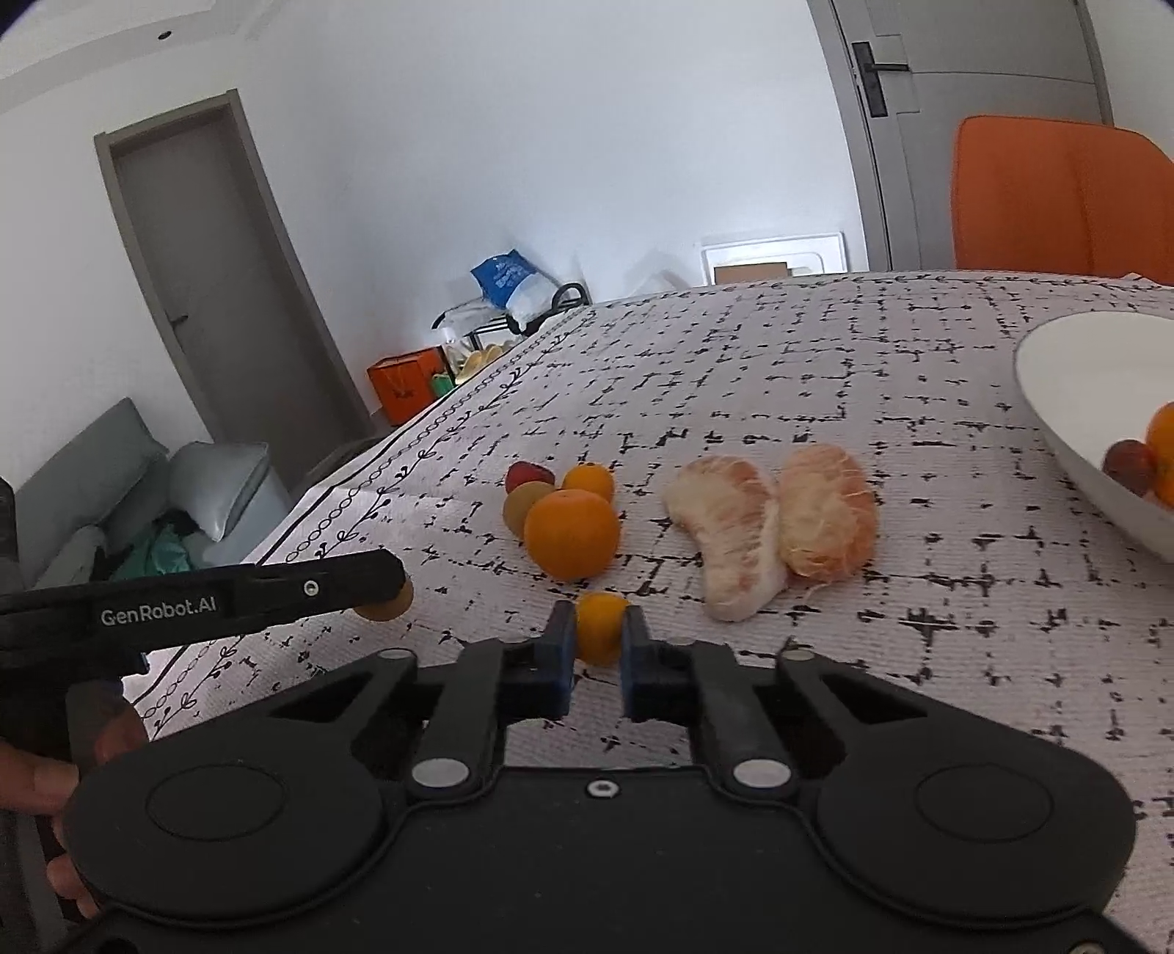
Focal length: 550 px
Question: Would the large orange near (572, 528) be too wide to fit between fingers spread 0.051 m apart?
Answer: No

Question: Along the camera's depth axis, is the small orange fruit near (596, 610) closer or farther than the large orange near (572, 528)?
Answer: Closer

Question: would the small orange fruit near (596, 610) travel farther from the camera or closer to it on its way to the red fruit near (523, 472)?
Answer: Farther

